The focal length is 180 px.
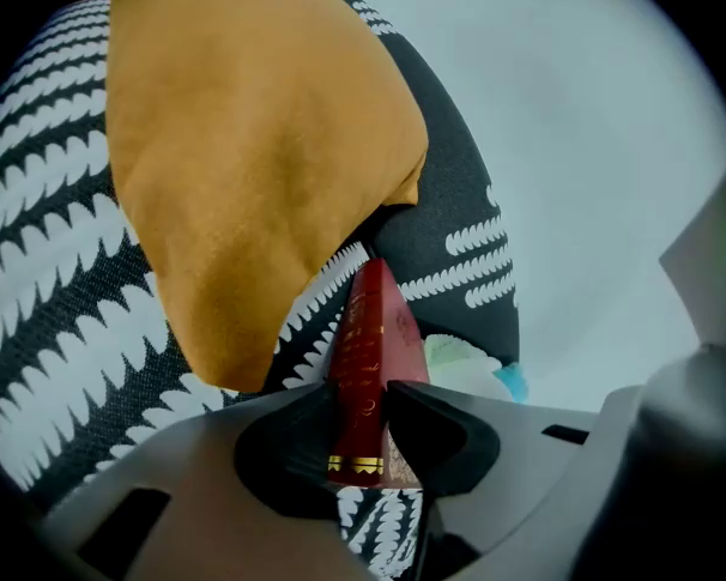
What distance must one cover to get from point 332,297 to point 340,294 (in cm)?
1.8

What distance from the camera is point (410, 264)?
1.196 ft

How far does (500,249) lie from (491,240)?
3.1 cm

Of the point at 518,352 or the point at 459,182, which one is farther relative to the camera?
the point at 518,352

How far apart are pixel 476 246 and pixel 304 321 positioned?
343 millimetres

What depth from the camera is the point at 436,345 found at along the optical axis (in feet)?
1.246

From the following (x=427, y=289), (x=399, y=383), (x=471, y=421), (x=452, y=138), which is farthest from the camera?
(x=427, y=289)

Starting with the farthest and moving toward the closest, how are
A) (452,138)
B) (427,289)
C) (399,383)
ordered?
1. (427,289)
2. (452,138)
3. (399,383)

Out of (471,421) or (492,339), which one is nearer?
(471,421)

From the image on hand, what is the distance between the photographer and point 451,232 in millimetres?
322

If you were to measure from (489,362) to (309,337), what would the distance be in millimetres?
428

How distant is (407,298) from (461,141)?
33.3cm

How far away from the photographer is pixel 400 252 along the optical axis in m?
0.357

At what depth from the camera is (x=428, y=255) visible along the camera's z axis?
1.146ft

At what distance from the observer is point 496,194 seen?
0.927 ft

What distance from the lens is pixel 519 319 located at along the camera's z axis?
402mm

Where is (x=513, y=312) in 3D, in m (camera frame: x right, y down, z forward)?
(0.373, 0.052, 0.372)

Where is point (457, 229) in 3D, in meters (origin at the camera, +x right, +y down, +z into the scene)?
(0.181, -0.118, 0.317)

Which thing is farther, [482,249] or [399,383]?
[482,249]

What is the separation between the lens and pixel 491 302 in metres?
0.367

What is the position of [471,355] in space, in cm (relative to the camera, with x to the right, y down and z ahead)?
(25.0, 14.8, 36.7)

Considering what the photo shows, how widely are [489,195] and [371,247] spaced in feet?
0.838

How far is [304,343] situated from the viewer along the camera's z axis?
167 mm
